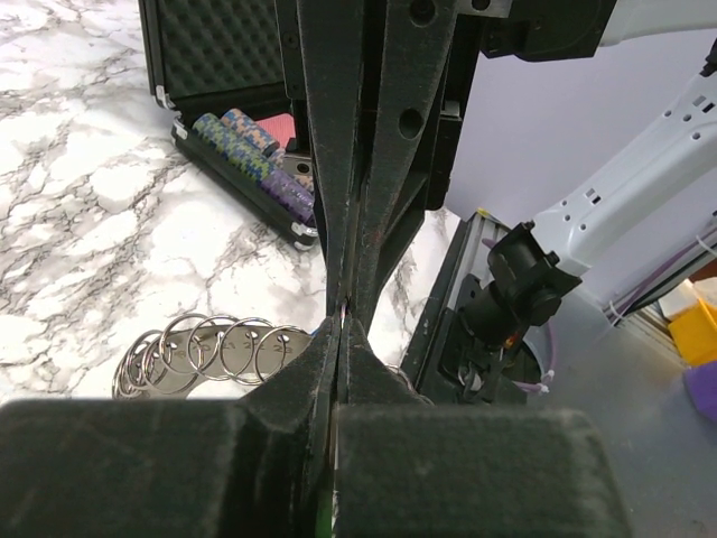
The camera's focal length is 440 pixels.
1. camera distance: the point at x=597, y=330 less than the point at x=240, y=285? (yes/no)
No.
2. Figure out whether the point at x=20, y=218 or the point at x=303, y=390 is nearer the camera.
The point at x=303, y=390.
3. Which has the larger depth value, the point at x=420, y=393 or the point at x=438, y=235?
The point at x=438, y=235.
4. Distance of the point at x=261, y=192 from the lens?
Approximately 0.470 m.
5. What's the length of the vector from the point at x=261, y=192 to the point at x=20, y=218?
Approximately 0.211 m.
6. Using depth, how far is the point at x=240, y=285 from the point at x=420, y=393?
Approximately 0.207 m.
